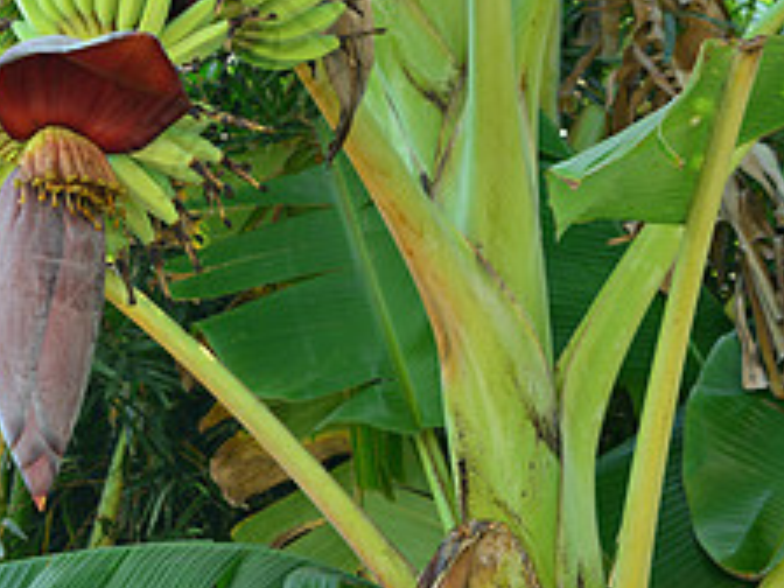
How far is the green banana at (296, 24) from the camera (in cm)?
106.2
